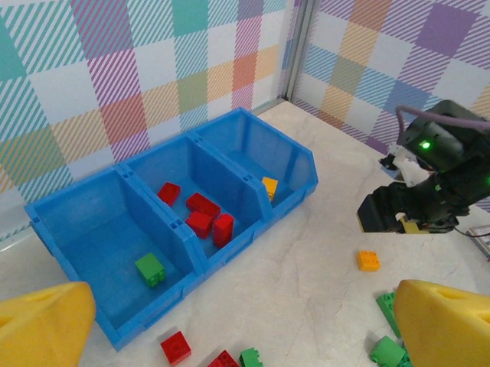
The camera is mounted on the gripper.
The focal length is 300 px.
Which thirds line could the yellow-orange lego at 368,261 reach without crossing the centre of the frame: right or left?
Right
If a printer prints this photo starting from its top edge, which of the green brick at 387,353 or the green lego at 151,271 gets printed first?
The green lego
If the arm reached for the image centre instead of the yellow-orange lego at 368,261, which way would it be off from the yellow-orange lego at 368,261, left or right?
Left
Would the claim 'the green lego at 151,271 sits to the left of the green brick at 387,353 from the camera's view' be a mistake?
No
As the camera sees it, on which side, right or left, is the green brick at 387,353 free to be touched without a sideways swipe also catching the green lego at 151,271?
Right
